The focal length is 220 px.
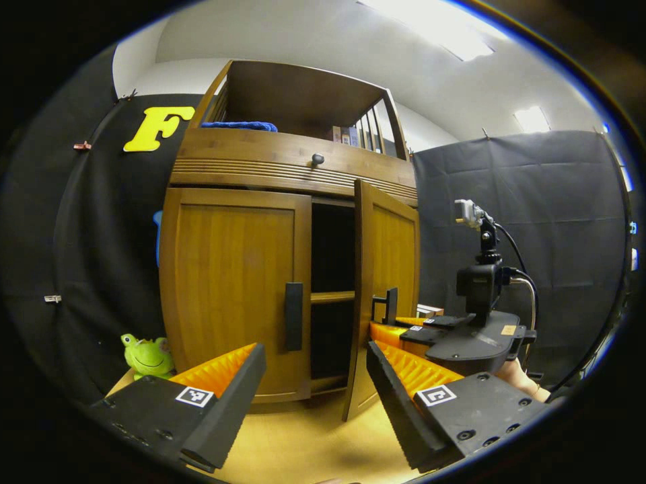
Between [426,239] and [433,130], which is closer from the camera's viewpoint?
[426,239]

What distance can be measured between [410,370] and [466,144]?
1639 millimetres

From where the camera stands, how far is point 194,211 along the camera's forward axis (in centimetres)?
34.3

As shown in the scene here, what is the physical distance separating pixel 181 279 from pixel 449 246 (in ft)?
4.553

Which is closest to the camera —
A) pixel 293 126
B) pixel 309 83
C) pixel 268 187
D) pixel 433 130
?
pixel 268 187

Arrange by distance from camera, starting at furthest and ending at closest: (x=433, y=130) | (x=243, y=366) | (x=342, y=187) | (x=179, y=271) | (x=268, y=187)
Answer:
(x=433, y=130)
(x=342, y=187)
(x=268, y=187)
(x=179, y=271)
(x=243, y=366)

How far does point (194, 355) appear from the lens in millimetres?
313

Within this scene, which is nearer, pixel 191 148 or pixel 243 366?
pixel 243 366

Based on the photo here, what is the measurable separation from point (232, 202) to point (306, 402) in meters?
0.585

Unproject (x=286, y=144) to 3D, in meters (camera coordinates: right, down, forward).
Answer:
(-0.077, -0.246, 0.426)

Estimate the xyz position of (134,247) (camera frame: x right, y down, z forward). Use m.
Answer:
(-0.732, 0.018, 0.600)

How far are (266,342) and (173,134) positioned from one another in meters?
1.014

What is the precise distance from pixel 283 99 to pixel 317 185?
0.630 metres

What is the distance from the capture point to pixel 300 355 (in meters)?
0.394

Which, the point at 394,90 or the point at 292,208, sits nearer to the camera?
the point at 292,208

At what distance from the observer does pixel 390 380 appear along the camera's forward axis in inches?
3.35

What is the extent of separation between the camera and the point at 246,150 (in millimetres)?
391

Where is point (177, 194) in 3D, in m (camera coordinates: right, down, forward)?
(-0.270, -0.103, 0.329)

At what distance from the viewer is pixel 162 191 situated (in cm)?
66.5

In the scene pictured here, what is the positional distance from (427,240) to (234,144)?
4.354ft

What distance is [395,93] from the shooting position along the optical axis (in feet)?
6.434

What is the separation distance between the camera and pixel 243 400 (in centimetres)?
8.2

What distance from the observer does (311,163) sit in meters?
0.438
